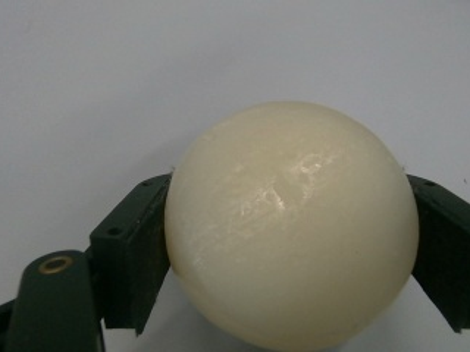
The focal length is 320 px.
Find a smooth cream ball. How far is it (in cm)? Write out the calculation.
Pixel: (291, 217)
Endpoints: (200, 137), (377, 313)
Size in pixels = sqrt((377 - 200)^2 + (313 - 137)^2) = 250 px
True size: about 5.9 cm
Distance from the camera = focal length * true size / size in pixels = 320 * 5.9 / 250 = 7.6 cm
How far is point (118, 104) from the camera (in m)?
0.146
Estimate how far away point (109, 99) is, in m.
0.147
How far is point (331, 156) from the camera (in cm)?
7.3
